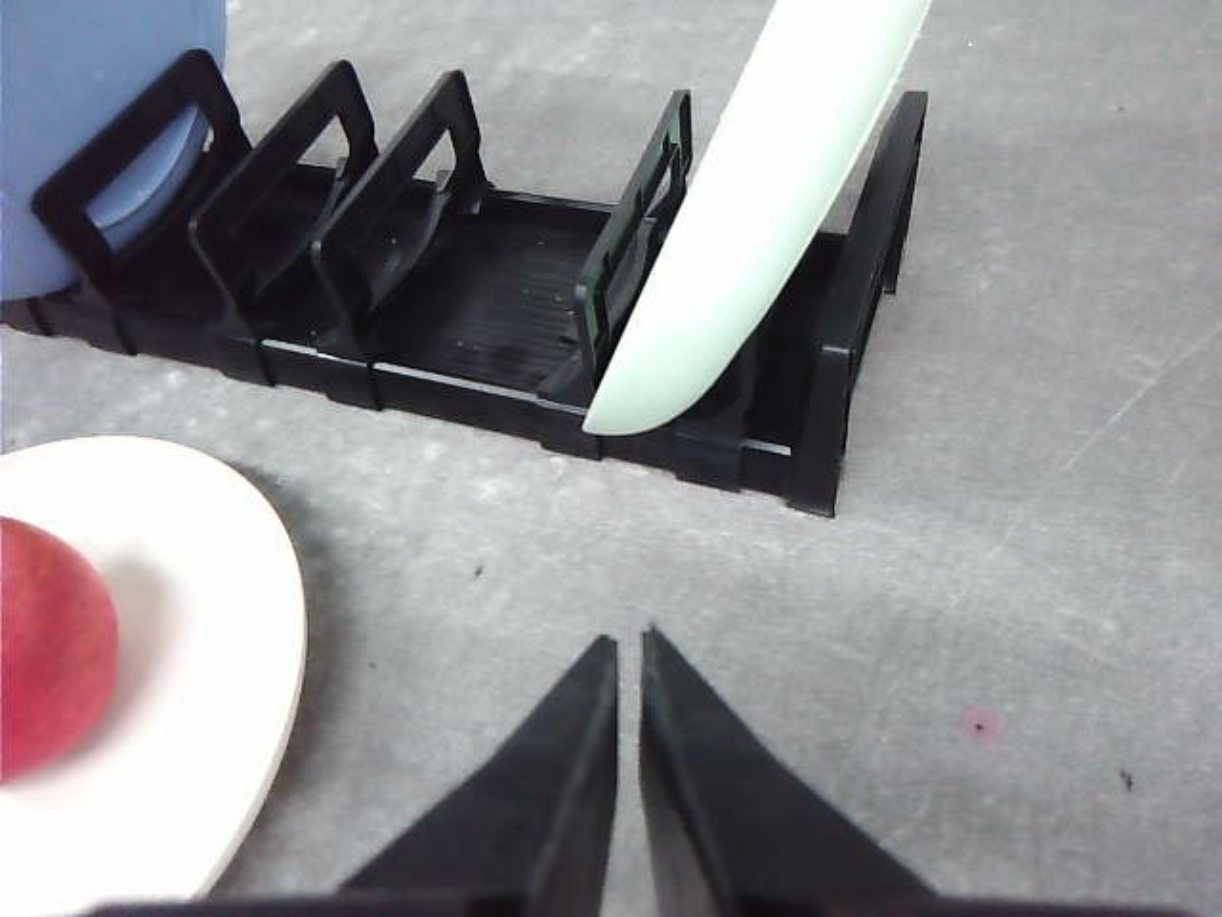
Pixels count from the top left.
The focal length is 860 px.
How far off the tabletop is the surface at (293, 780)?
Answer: 0.0 cm
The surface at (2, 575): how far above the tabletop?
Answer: 6.2 cm
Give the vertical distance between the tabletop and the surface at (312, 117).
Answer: 7.1 cm
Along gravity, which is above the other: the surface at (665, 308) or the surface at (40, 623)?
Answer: The surface at (665, 308)
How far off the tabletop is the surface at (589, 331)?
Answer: 5.9 cm
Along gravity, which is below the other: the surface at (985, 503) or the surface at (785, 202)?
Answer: The surface at (985, 503)
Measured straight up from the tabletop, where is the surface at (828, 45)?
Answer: 16.0 cm
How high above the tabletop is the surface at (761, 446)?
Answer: 2.2 cm
